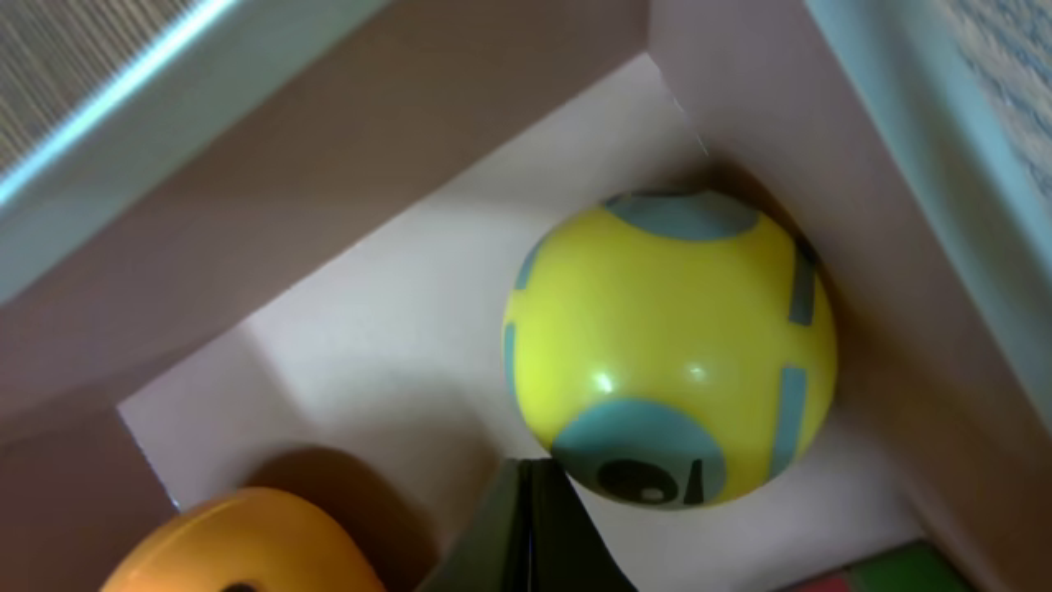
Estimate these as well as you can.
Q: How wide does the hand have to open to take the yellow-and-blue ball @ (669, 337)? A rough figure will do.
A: Looks like 5 centimetres.
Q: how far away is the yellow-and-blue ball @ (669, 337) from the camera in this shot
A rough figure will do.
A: Approximately 8 centimetres.
